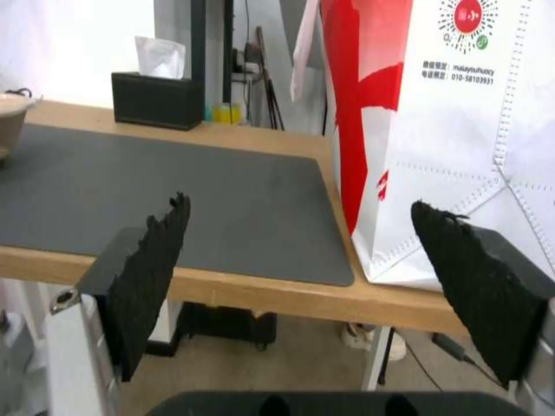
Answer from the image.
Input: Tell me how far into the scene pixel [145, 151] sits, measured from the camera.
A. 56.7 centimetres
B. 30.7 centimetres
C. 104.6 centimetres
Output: A.
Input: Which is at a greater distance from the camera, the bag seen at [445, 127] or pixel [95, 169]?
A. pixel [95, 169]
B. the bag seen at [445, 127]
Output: A.
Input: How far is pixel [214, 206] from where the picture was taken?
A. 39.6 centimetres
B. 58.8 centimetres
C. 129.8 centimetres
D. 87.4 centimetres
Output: A.
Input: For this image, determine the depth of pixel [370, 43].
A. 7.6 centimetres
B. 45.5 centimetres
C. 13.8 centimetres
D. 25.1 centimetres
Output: D.
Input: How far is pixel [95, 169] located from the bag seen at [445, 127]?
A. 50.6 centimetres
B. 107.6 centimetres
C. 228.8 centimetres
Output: A.
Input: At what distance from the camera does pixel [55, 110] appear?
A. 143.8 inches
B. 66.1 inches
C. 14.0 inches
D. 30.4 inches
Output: D.
